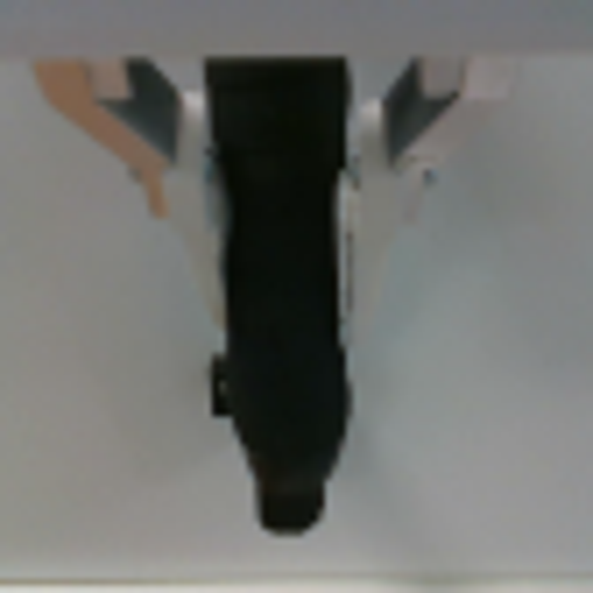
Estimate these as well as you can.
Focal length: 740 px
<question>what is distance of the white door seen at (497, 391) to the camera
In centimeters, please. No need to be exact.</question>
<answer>37</answer>
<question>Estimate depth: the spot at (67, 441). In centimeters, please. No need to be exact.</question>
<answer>38</answer>
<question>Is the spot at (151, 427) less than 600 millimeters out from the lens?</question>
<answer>yes</answer>
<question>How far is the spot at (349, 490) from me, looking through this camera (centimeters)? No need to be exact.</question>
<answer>39</answer>
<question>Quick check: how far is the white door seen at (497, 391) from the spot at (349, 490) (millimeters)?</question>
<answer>93</answer>
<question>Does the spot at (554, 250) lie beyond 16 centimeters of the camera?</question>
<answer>yes</answer>
